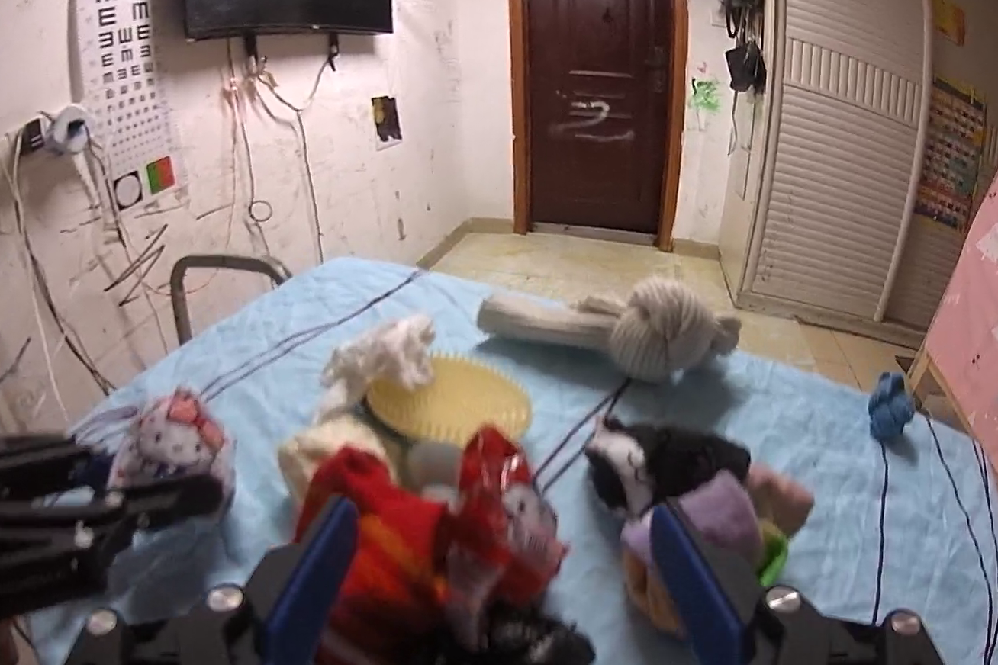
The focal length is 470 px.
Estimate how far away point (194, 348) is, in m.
0.308
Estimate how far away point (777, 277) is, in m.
1.755
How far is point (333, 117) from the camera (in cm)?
128.4
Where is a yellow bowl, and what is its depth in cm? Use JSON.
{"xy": [467, 395], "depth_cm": 22.3}
